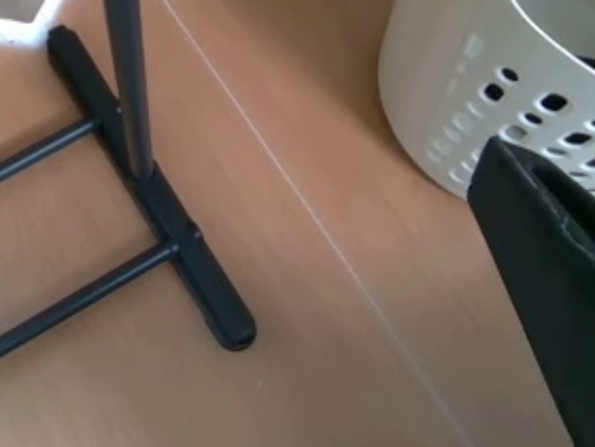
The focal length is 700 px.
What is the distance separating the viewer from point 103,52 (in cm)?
76.0

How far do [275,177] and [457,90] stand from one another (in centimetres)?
23.3

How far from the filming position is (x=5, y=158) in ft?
2.32

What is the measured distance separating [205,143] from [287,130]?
93 mm

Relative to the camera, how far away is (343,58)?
81.2 centimetres

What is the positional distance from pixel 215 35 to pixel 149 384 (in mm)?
399

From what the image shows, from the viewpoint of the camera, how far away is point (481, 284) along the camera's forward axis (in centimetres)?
75.8

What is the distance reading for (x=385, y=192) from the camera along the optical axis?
77.0 cm

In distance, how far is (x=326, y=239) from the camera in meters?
0.74

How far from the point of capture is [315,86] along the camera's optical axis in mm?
795

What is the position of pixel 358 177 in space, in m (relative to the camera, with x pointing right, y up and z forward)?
(0.061, 0.050, 0.770)

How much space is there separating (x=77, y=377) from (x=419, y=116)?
1.356 ft

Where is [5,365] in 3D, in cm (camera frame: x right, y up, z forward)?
(-28.5, -14.0, 64.7)

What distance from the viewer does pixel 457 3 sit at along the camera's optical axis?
0.51 metres

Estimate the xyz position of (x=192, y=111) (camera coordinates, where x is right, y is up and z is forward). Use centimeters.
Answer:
(-11.8, 12.4, 76.0)

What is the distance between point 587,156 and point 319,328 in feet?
0.95

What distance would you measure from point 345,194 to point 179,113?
0.658 feet

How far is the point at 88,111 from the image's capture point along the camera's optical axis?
0.71 m
